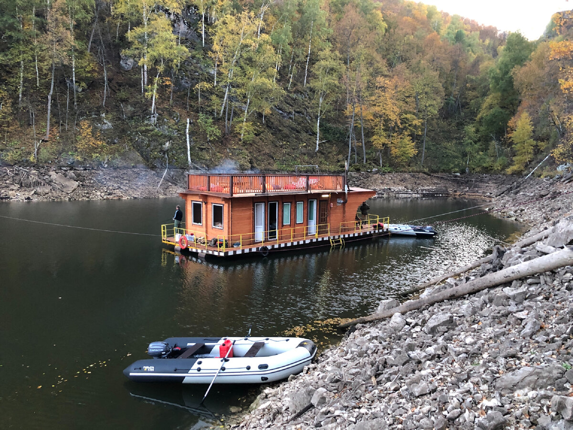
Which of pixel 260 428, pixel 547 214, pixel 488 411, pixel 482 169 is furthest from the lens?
pixel 482 169

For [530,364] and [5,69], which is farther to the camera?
[5,69]

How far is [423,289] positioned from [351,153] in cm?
4926

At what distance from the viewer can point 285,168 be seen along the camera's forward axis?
5606 cm

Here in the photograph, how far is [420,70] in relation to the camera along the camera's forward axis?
76938mm

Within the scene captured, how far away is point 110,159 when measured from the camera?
156 ft

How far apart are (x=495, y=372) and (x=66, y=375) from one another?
10497mm

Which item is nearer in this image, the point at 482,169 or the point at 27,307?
the point at 27,307

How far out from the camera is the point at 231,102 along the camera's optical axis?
58625 mm

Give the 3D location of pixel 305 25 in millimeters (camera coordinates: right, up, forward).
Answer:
(3768, 36983, 74000)

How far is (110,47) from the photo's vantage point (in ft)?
193

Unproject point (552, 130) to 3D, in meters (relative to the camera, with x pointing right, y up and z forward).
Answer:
(36.86, 11.69, 52.69)

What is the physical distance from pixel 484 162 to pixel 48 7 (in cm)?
6973

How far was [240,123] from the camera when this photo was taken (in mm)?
57438

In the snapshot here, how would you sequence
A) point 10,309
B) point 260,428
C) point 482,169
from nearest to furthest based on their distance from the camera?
point 260,428 → point 10,309 → point 482,169

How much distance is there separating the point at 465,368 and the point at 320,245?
19959 millimetres

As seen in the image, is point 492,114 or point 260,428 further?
point 492,114

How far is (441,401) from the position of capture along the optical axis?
19.6 feet

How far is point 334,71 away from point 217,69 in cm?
2044

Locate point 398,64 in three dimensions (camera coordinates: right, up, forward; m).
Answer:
(22.24, 29.83, 75.44)

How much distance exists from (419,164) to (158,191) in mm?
45085

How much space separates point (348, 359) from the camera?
9.30 metres

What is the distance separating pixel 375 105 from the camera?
63.0 metres
